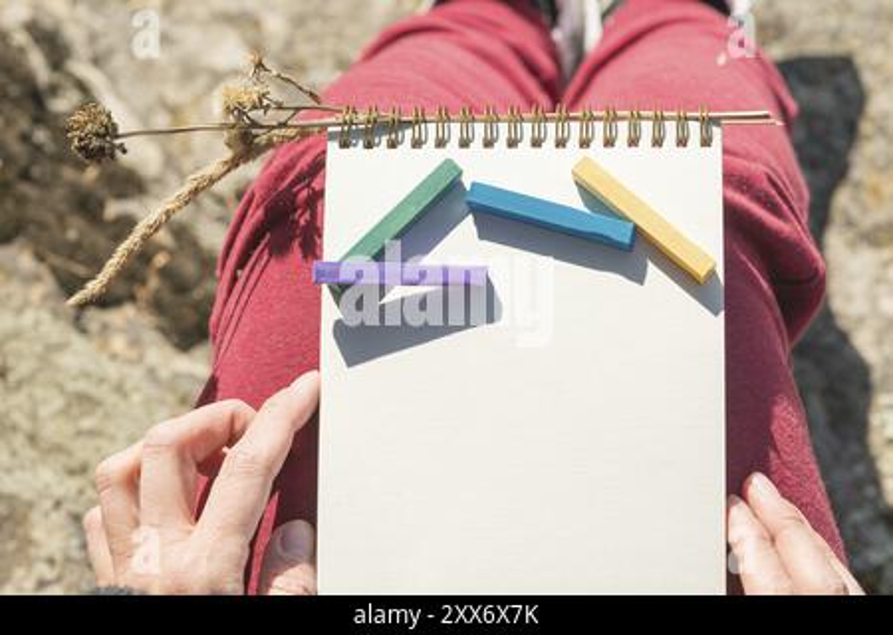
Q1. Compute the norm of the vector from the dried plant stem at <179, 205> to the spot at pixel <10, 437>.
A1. 21.9 cm

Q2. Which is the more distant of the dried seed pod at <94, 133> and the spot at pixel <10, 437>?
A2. the spot at pixel <10, 437>

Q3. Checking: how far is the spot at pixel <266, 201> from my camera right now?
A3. 67.8 cm

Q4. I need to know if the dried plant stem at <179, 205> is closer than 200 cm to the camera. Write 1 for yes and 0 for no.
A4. 1

